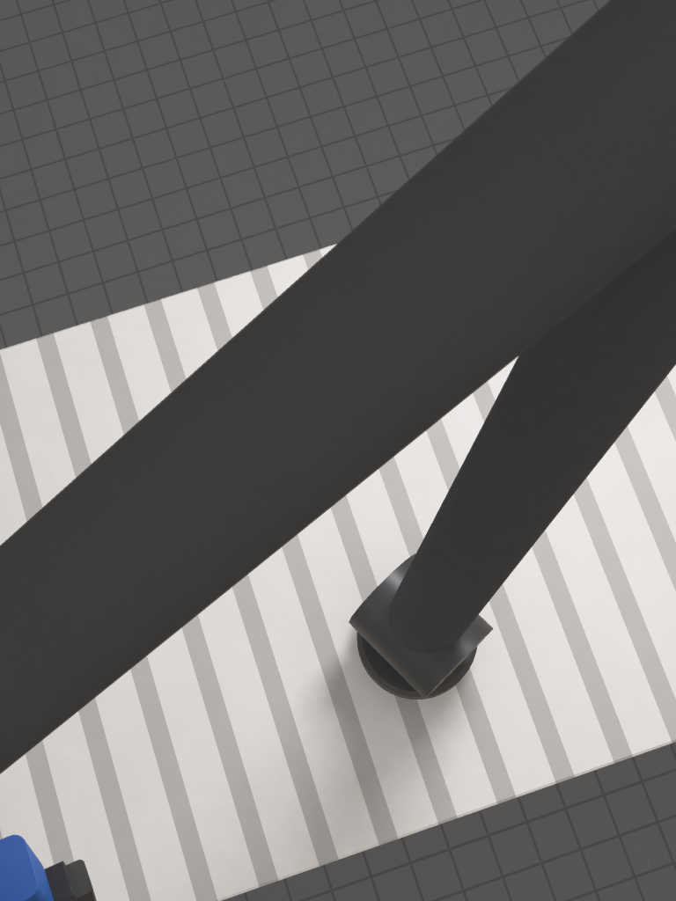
Is the separation between the spot at pixel (62, 559) and the camera under 200 mm? (Y/N)
N
Distance of the spot at pixel (435, 681) from the lens? Measure in mm.
Roughly 924 mm
how far away is the spot at pixel (403, 549) from the camera in this shot
Measure in mm.
Roughly 1074 mm
Distance, the spot at pixel (435, 681) to the spot at pixel (214, 445)? Measure in mm.
Roughly 607 mm
Which is farther away in this picture, the spot at pixel (214, 445) or the spot at pixel (489, 656)?
The spot at pixel (489, 656)
Report the point-to-point distance between the spot at pixel (489, 656) and the spot at pixel (62, 559). Measure in mm.
Roughly 722 mm
